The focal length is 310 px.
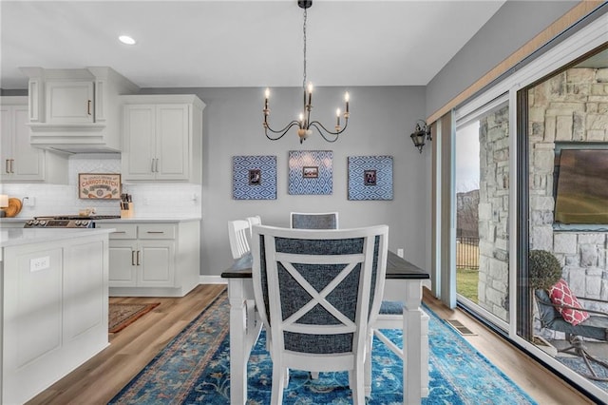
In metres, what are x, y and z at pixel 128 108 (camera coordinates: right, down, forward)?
(-2.15, -1.15, 3.77)

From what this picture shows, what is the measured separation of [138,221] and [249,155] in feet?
5.10

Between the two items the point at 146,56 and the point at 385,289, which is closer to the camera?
the point at 385,289

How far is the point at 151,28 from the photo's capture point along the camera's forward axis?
2713 millimetres

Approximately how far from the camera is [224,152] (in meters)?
4.10

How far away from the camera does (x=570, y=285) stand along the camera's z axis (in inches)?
79.9

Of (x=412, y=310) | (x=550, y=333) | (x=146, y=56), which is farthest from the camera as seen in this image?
(x=146, y=56)

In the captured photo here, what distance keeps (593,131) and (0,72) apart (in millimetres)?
5812

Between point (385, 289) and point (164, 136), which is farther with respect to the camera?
point (164, 136)

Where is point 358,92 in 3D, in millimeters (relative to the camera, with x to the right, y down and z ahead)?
(725, -1457, 4074)

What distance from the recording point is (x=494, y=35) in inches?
96.8

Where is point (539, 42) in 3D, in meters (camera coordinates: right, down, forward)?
(1.48, -1.01, 1.94)

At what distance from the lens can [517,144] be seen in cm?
231

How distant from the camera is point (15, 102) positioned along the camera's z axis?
3.85 meters

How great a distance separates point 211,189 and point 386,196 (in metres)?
2.32

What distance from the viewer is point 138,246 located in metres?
3.52

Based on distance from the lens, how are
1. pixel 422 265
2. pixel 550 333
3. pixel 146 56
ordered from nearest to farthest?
pixel 550 333
pixel 146 56
pixel 422 265

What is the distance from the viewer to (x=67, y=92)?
3.57 metres

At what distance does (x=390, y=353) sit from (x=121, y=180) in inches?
149

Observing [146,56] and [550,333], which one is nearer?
[550,333]

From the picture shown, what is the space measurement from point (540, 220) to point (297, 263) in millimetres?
1991

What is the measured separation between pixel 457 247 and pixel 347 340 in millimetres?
2565

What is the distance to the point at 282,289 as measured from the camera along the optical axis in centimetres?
124
